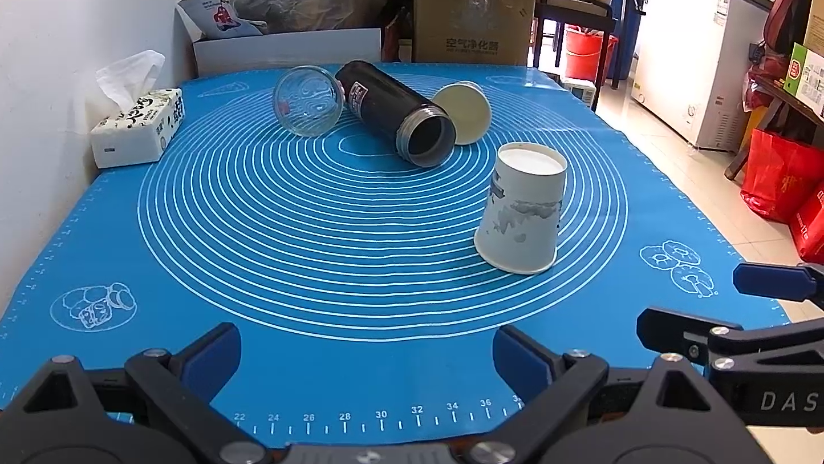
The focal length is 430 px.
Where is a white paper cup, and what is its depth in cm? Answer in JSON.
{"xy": [523, 209], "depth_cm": 27.6}
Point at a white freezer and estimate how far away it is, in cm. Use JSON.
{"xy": [705, 49], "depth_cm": 137.0}
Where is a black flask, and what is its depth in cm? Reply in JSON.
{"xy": [397, 112], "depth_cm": 41.1}
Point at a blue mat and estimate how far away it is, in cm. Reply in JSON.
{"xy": [311, 266], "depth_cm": 31.3}
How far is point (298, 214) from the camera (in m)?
0.367
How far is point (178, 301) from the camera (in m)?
0.284
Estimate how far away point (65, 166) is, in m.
0.388
